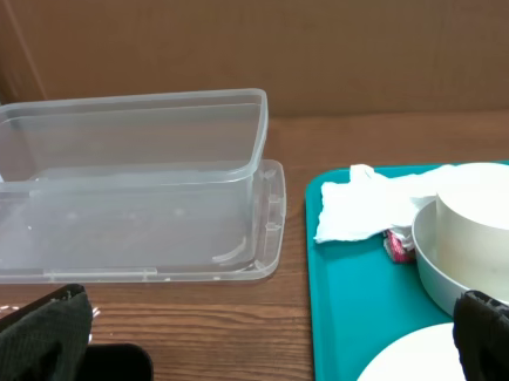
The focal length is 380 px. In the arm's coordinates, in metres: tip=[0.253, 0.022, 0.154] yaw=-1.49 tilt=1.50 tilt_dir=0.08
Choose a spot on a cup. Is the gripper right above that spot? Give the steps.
Cup: at (503, 206)
Going straight down, the gripper lands: below the image
Error right in the image ≈ 0.156 m
Error up in the image ≈ 0.150 m
Image right, in the arm's axes = (cos(yaw), sin(yaw)) = (cos(-1.49), sin(-1.49)) = (0.081, -0.997)
Image up, in the arm's axes = (-sin(yaw), cos(yaw)) = (0.997, 0.081)
Move = error right · image right + error up · image up = 0.156 · (0.081, -0.997) + 0.150 · (0.997, 0.081) = (0.162, -0.143) m
Goal = tip + move = (0.253, 0.022) + (0.162, -0.143) = (0.415, -0.121) m
Distance to move = √(0.162² + (-0.143)²) = 0.216 m
Lined up (within 0.02 m)? 0.216 ≥ 0.02, so no
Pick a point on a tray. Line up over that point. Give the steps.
Tray: at (373, 305)
Going straight down, the gripper lands: below the image
Error right in the image ≈ 0.066 m
Error up in the image ≈ 0.131 m
Image right, in the arm's axes = (cos(yaw), sin(yaw)) = (cos(-1.49), sin(-1.49)) = (0.081, -0.997)
Image up, in the arm's axes = (-sin(yaw), cos(yaw)) = (0.997, 0.081)
Move = error right · image right + error up · image up = 0.066 · (0.081, -0.997) + 0.131 · (0.997, 0.081) = (0.136, -0.055) m
Goal = tip + move = (0.253, 0.022) + (0.136, -0.055) = (0.389, -0.033) m
Distance to move = √(0.136² + (-0.055)²) = 0.147 m
Lined up before the move (within 0.02 m)? 0.147 ≥ 0.02, so no
